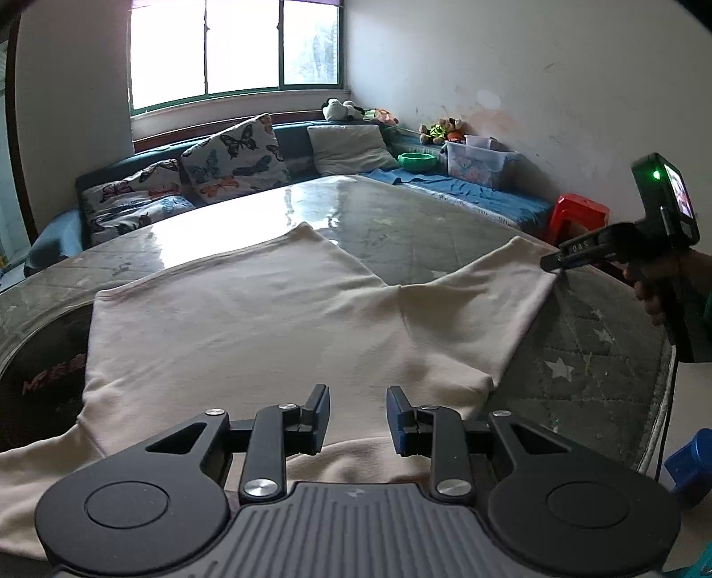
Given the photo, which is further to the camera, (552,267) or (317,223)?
(317,223)

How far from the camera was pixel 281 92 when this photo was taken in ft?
7.51

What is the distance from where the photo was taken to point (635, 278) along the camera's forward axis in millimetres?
230

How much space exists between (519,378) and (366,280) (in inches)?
6.26

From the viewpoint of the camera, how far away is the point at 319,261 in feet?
1.12

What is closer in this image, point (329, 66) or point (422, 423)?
point (422, 423)

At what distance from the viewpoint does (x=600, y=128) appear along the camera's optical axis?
119.2cm

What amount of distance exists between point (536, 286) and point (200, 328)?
0.32 metres

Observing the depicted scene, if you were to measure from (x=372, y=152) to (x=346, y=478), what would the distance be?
2.30 meters

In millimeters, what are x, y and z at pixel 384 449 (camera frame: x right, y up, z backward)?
(15, -70, -159)

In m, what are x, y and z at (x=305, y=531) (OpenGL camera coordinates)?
(-0.009, -0.040, -0.050)

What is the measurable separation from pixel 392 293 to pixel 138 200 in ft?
5.64

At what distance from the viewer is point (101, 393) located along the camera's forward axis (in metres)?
0.18

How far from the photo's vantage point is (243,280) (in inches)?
12.32

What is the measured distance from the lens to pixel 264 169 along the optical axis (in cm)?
178.9

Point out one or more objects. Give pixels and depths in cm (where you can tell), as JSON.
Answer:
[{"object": "blue sofa", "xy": [467, 191], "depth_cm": 166.2}, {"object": "bright window", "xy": [236, 49]}, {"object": "grey quilted table", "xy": [579, 356], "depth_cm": 22.4}, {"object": "big cream shirt", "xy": [249, 320], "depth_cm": 26.1}]

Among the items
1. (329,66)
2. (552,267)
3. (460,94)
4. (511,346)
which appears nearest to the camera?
(511,346)

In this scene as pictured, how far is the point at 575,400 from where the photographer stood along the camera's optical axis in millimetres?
188
